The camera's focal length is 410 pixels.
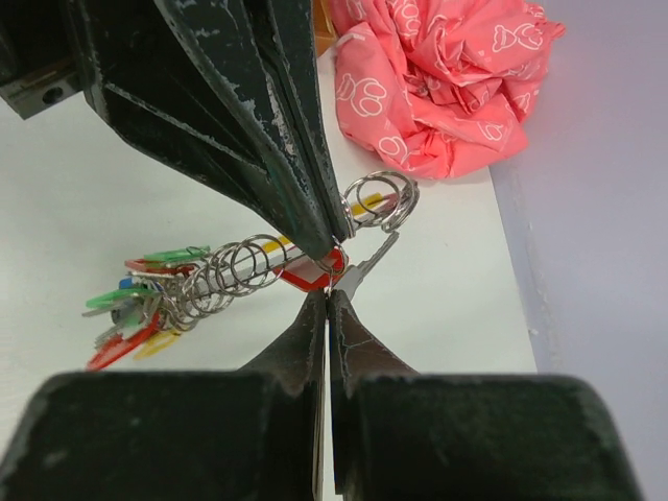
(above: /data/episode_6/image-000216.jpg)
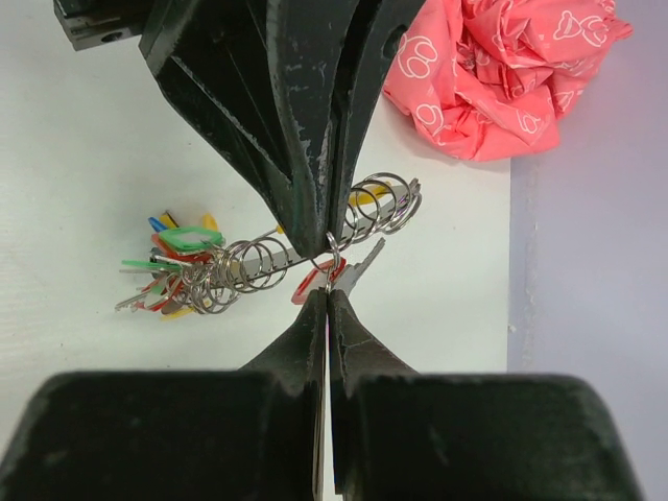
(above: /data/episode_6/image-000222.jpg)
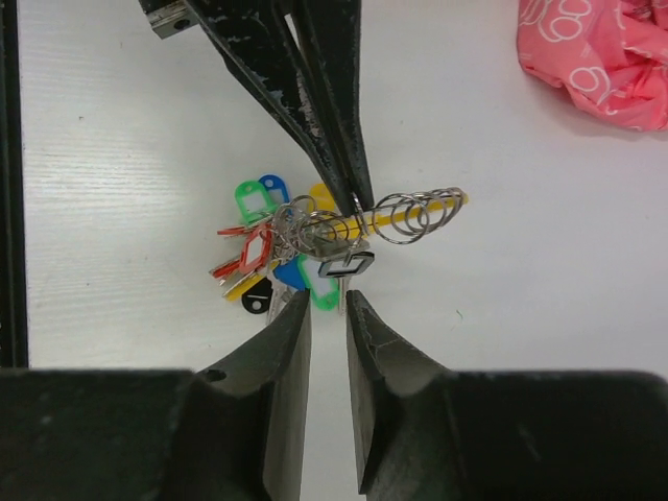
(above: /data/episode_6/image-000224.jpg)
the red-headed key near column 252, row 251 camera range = 221 mm
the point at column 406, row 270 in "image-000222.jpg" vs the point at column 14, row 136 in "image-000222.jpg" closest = the point at column 14, row 136 in "image-000222.jpg"
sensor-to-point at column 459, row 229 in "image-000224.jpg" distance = 344 mm
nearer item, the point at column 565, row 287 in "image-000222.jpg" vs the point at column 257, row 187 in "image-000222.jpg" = the point at column 257, row 187 in "image-000222.jpg"
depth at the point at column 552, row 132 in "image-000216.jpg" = 586 mm
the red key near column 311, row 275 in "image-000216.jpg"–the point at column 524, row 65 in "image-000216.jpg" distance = 487 mm
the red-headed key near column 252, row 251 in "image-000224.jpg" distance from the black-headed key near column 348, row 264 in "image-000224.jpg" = 71 mm
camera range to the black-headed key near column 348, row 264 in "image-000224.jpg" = 171 mm
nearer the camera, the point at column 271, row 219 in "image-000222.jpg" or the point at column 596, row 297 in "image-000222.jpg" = the point at column 271, row 219 in "image-000222.jpg"
